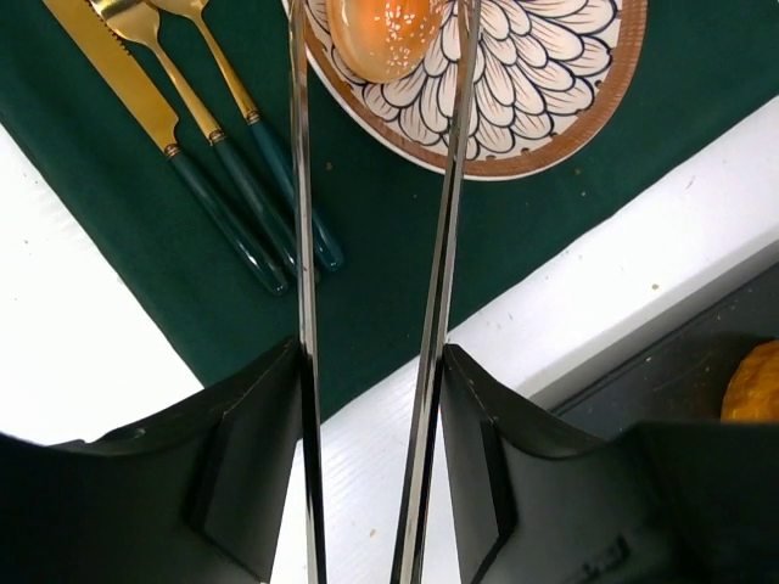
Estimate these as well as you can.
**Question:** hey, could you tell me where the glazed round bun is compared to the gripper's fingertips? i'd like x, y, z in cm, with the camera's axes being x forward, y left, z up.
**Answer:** (5.7, -0.4, 13.1)

